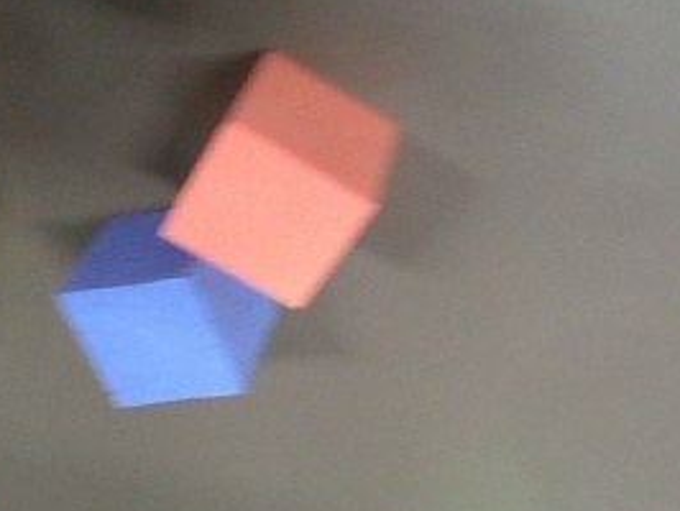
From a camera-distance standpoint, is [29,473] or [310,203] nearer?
[310,203]

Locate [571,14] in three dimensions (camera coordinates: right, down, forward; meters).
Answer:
(0.087, -0.091, 0.362)

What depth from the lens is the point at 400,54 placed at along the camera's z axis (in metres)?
0.386

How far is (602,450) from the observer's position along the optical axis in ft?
1.590

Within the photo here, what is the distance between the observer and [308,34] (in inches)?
15.32

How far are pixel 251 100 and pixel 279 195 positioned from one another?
0.119 feet

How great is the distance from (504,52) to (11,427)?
1.118 feet

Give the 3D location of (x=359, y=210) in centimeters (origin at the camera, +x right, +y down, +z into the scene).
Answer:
(0.8, -1.6, 36.0)

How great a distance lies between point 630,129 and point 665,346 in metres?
0.114

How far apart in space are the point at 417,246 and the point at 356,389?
0.304 ft

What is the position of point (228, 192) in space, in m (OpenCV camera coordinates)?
(-0.039, -0.023, 0.365)

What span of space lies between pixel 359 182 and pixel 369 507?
0.238 metres

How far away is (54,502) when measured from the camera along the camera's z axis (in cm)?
58.3

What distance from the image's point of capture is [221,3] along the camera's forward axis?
38.9cm

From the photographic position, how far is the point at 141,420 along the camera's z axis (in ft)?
1.746

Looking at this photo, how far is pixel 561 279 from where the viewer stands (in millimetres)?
431

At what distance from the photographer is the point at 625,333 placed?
44.1 cm

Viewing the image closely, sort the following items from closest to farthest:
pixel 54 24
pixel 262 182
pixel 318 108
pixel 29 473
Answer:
pixel 262 182
pixel 318 108
pixel 54 24
pixel 29 473

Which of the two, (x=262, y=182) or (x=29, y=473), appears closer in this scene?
(x=262, y=182)

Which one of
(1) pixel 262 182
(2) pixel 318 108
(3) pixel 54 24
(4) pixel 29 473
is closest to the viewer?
(1) pixel 262 182

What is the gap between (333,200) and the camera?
359mm

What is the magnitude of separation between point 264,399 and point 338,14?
211 mm
